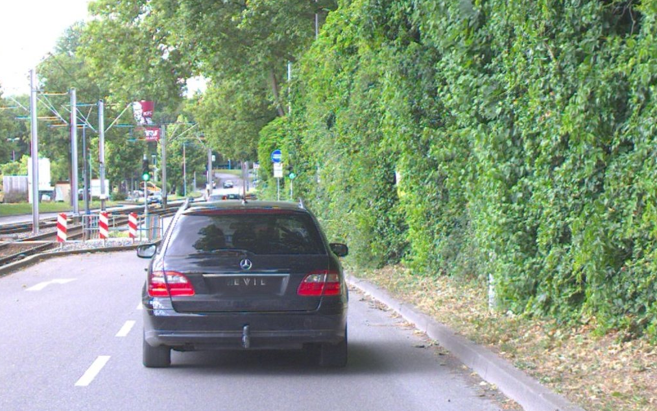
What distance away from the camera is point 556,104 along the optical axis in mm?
17784

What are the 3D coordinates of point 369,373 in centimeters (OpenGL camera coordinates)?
(35, -143, -1911)

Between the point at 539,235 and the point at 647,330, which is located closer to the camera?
the point at 647,330

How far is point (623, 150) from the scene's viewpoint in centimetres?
1829

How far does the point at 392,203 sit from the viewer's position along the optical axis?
39473mm

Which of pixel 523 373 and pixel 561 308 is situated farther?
pixel 561 308

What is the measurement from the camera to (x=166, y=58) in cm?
7093

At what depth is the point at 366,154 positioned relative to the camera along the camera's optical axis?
41920mm

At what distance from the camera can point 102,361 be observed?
20376 mm

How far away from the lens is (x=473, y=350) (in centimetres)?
2099

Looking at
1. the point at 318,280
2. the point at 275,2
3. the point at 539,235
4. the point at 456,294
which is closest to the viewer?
the point at 318,280

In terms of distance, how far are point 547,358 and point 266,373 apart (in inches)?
95.7

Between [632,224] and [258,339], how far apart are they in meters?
3.15

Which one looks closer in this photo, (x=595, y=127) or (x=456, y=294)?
(x=595, y=127)

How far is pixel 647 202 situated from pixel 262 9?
150 ft

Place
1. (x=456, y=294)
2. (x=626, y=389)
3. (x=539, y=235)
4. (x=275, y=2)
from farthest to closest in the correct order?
1. (x=275, y=2)
2. (x=456, y=294)
3. (x=539, y=235)
4. (x=626, y=389)

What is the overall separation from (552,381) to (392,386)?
1981mm

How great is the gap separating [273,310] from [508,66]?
18.2ft

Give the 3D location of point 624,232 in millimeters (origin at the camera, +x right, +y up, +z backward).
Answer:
(2372, -216, -17913)

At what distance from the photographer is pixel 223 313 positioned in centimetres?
1806

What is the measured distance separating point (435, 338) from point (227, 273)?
6146 mm

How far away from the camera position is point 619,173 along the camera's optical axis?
727 inches

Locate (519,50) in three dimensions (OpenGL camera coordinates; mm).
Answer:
(1880, 1513, -21892)
